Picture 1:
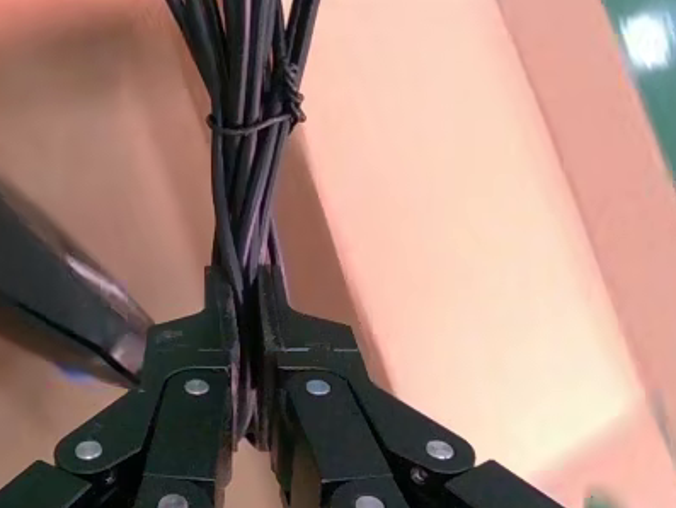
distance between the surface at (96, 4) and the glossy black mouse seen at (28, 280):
11.4 centimeters
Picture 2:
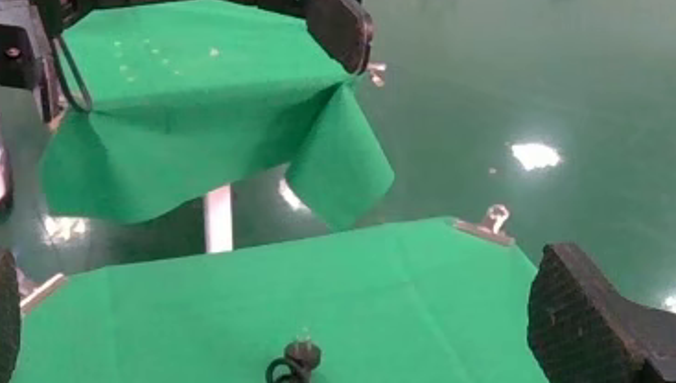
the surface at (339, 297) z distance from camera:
86.8 centimeters
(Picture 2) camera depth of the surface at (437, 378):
77.6 centimeters
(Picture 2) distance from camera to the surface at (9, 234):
191.3 centimeters
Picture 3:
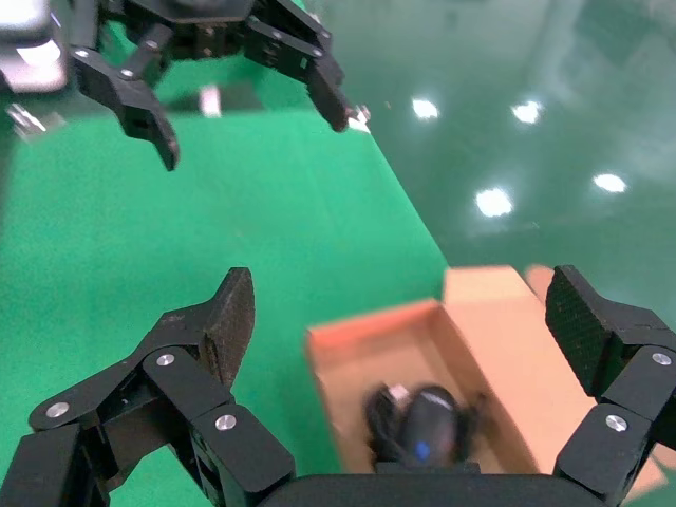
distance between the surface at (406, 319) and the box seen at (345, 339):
8.0 centimeters
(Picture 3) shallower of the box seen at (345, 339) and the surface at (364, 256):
the box seen at (345, 339)
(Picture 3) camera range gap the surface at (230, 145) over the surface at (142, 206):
12.6 centimeters
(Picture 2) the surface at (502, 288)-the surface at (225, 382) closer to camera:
the surface at (225, 382)
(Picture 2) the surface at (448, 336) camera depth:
82.9 centimeters
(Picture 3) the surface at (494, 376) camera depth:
51.1 centimeters
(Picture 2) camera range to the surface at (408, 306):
86.4 centimeters
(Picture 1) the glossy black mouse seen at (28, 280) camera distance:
23.0 centimeters
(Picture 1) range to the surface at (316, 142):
27.2 centimeters
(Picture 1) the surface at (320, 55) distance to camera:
28.3 centimeters
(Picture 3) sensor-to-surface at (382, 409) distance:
49.9 centimeters
